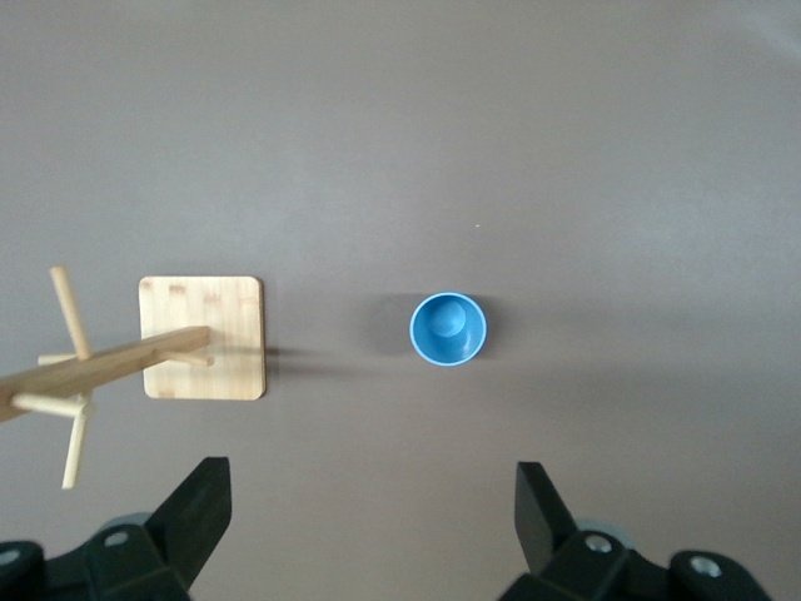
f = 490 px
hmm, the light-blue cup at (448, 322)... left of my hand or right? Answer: Right.
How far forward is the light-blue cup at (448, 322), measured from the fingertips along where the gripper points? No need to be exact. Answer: About 44 cm.
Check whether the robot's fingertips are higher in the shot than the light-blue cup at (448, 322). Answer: No.
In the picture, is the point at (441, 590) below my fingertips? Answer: Yes.
